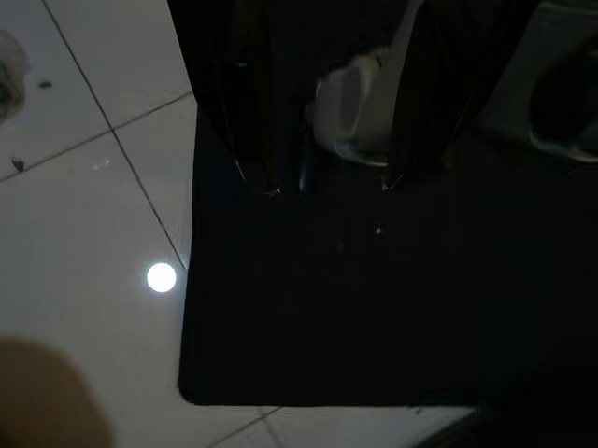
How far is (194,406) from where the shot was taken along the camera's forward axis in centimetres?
66.7

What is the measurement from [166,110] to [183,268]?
11.01 inches

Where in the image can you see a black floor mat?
(375, 308)

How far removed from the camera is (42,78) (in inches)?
25.92

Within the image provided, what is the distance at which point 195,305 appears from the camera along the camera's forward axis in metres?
0.675

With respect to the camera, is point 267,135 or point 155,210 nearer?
point 267,135

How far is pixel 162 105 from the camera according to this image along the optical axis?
664 mm

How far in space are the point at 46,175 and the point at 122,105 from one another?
18.0 cm

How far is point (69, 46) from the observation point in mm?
661

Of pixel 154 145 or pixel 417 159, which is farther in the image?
pixel 154 145

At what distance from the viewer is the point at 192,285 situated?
67.2 centimetres

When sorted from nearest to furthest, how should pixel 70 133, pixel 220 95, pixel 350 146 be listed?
1. pixel 220 95
2. pixel 350 146
3. pixel 70 133

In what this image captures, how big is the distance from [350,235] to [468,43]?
605 mm

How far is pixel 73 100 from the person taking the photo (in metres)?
0.660

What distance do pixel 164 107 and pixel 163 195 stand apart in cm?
15.5

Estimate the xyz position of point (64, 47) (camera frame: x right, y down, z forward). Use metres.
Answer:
(-0.413, -0.304, 0.661)

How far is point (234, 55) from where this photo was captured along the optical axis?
0.065 metres

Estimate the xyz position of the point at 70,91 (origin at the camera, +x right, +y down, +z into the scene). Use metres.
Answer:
(-0.401, -0.225, 0.660)
